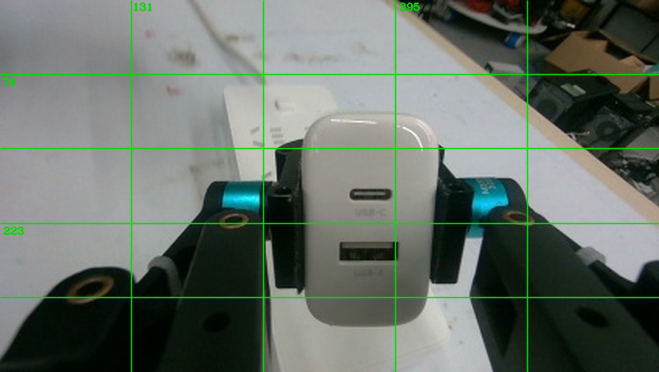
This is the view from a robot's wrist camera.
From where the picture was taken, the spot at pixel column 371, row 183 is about 0.08 m away.
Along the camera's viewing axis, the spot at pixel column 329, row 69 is 0.37 m out.
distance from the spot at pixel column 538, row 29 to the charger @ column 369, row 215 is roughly 3.16 m
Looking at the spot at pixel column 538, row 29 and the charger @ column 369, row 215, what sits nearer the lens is the charger @ column 369, row 215.
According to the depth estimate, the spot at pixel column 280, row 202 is 0.08 m from the camera.
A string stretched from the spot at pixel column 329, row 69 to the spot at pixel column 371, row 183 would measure 0.31 m.
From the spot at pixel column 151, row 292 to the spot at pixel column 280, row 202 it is 0.03 m.
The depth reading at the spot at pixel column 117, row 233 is 0.19 m.
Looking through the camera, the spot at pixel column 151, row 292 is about 0.06 m away.
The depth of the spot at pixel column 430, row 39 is 0.48 m.
